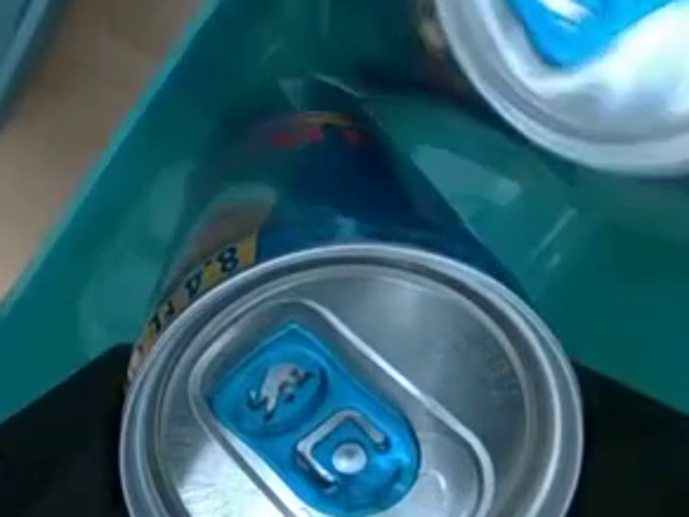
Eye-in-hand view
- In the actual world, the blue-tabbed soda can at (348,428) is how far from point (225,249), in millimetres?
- 24 mm
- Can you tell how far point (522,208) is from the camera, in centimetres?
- 23.5 cm
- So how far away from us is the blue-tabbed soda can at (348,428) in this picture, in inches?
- 3.2 in
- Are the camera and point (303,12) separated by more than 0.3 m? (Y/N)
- N
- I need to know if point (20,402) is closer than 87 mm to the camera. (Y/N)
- N
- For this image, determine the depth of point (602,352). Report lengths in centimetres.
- 21.6 cm
